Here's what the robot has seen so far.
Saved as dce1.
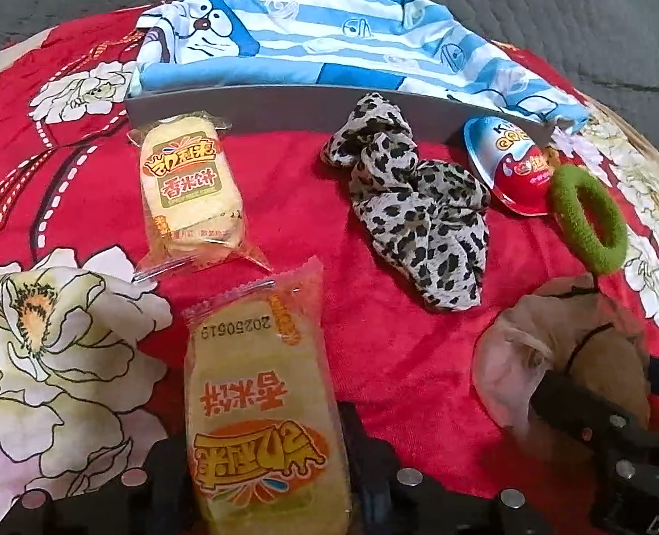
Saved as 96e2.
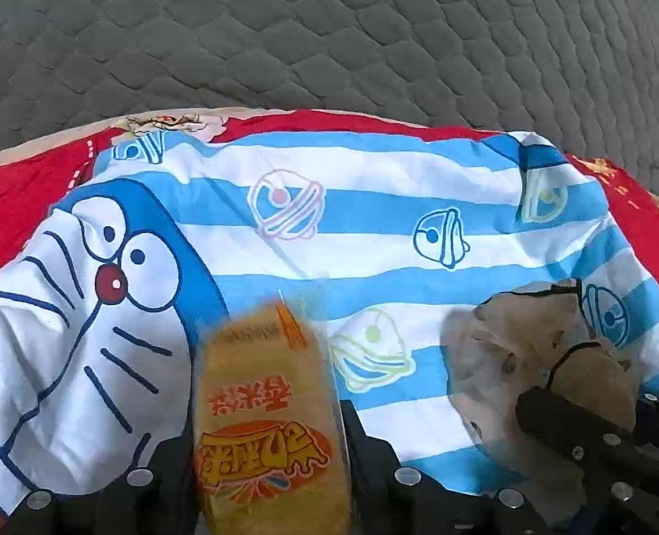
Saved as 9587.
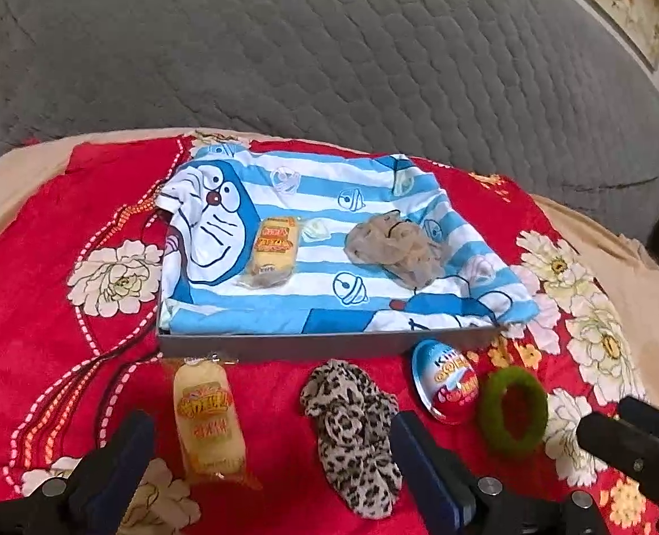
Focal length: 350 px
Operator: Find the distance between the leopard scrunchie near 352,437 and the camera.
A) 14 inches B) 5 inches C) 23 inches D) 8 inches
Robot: D
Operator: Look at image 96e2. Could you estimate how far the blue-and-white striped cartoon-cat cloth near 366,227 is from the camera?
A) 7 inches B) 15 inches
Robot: A
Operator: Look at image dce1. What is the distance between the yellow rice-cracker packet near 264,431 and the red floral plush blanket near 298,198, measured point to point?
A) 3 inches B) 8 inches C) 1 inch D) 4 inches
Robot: D
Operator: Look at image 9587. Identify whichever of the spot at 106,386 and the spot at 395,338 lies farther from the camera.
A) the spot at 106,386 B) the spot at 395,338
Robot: B
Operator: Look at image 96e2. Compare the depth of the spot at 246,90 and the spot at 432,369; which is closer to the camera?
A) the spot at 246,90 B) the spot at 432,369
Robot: B
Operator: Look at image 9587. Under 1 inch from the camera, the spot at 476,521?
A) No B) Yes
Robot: A
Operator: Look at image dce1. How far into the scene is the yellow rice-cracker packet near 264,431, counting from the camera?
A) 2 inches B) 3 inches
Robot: B
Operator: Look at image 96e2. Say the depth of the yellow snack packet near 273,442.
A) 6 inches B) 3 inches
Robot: B
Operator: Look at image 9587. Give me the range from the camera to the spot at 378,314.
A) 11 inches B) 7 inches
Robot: A
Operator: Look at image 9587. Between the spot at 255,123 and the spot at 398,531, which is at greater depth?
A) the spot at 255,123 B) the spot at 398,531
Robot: A
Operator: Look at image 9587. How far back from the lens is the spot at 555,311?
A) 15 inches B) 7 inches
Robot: A
